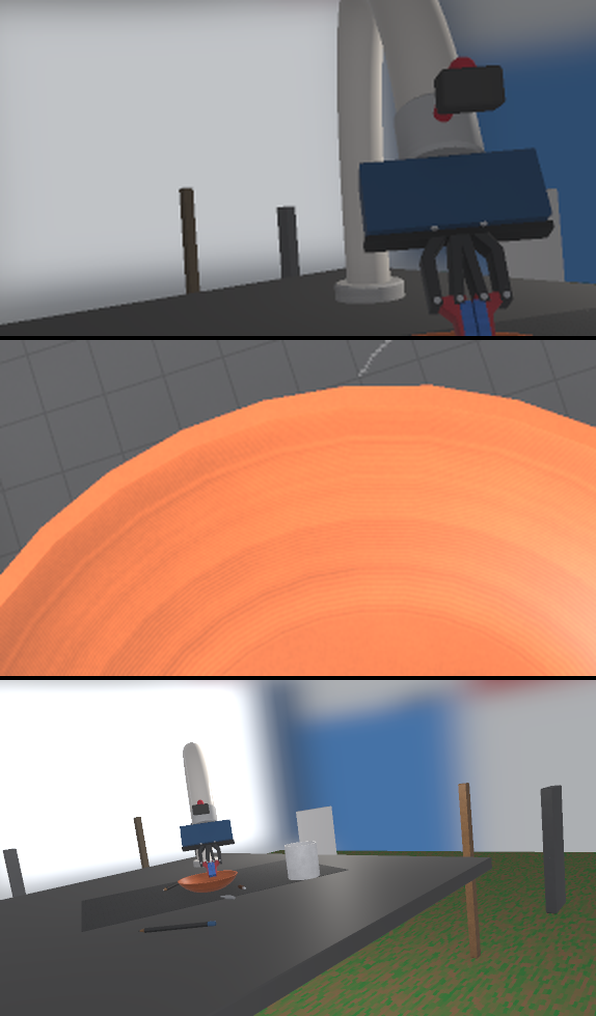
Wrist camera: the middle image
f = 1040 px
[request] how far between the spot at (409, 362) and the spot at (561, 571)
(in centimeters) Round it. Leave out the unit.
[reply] 5
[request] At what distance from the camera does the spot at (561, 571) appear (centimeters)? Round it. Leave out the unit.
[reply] 17
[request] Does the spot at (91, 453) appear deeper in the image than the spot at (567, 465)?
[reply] yep
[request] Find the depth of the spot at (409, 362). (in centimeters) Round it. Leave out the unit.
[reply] 19
